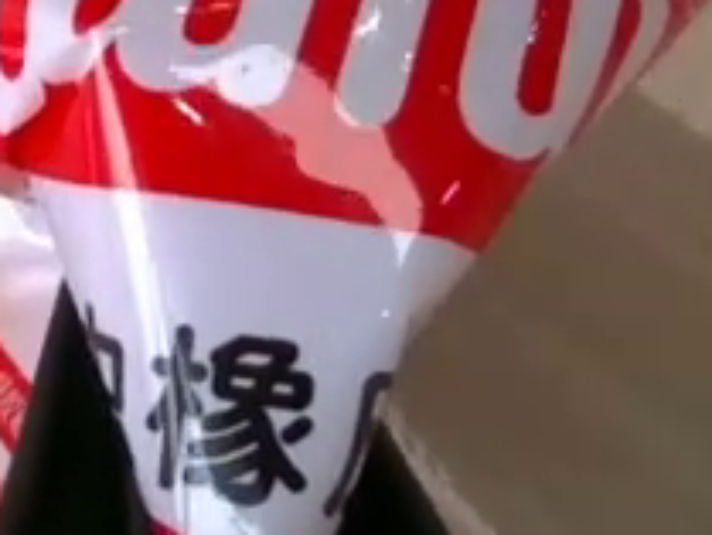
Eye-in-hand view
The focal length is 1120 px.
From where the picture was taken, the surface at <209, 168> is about 7 cm away.
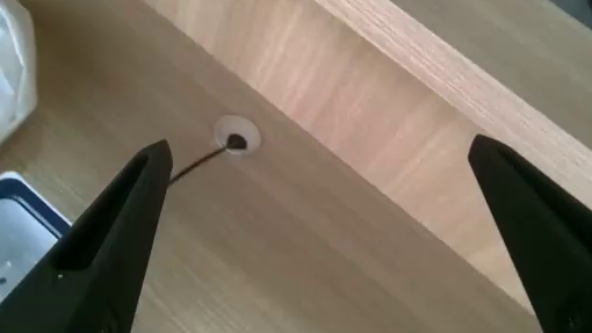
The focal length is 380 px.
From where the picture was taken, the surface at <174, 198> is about 37 cm away.
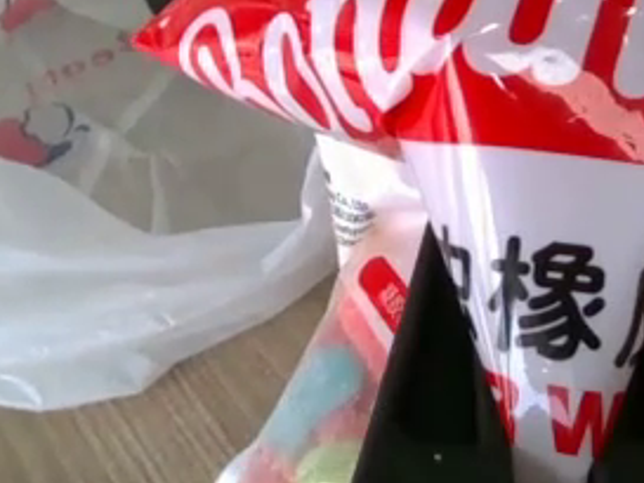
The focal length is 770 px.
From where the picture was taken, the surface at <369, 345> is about 13 cm away.
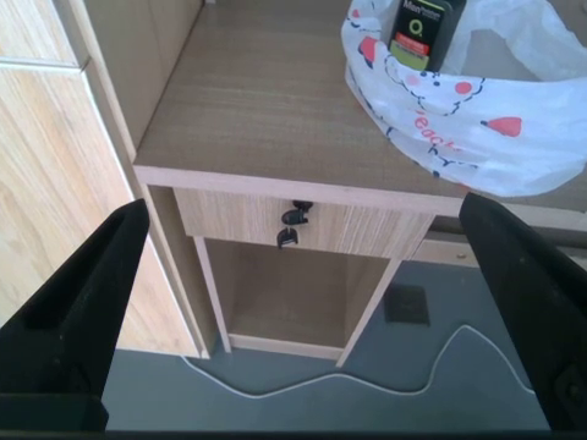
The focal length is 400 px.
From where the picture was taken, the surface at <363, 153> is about 43 cm away.
